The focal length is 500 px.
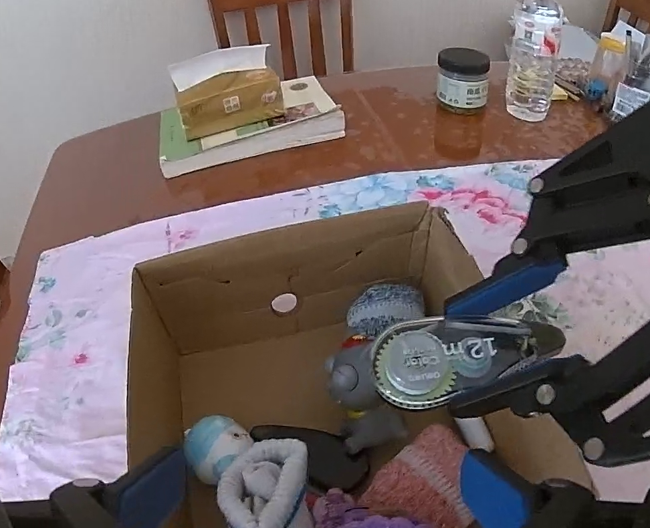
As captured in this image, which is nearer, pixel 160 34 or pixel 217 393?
pixel 217 393

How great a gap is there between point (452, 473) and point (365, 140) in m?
0.443

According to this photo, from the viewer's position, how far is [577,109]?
669mm

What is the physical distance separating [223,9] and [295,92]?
704 mm

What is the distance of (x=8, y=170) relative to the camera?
1.368 m

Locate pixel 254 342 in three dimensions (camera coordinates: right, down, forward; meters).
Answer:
(-0.057, 0.063, 0.399)

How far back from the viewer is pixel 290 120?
61.1cm

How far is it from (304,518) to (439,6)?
1.466 meters

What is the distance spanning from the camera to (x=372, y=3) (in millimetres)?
1303

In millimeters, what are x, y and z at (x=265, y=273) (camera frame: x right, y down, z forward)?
(-43, 6, 360)

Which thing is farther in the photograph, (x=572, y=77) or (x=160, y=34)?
(x=160, y=34)

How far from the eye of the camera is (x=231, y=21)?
4.021 ft

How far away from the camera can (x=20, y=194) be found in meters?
1.438

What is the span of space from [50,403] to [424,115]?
567mm

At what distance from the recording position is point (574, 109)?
67.0 cm

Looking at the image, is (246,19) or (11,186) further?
(11,186)

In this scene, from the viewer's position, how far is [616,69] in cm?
59.8

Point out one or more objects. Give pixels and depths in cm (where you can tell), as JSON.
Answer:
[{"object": "blue hem", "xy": [267, 523], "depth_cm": 22.5}, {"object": "pale blue cap", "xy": [204, 443], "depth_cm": 29.2}, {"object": "dark-lidded jar", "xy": [463, 82], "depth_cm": 62.0}, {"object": "clear water bottle", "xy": [533, 49]}, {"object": "open brown cardboard box", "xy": [150, 356], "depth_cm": 30.9}, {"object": "brown wooden bench", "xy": [396, 115], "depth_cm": 65.9}]
